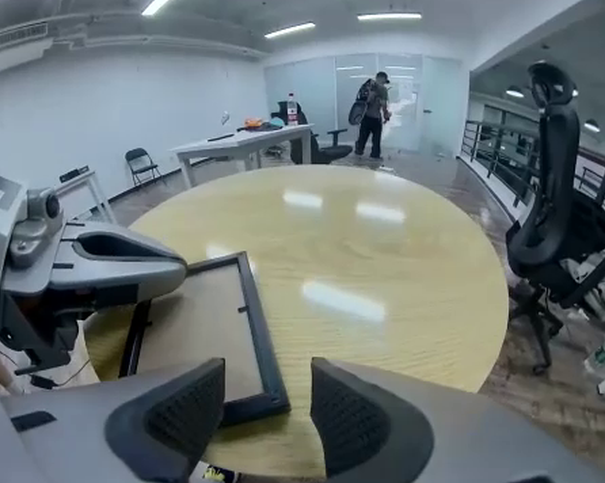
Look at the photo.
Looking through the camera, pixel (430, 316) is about 15 cm away.
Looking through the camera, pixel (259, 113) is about 578 cm away.
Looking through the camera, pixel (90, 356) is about 11 cm away.
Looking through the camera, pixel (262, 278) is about 20 cm away.
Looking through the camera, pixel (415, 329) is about 15 cm away.
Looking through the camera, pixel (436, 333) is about 14 cm away.
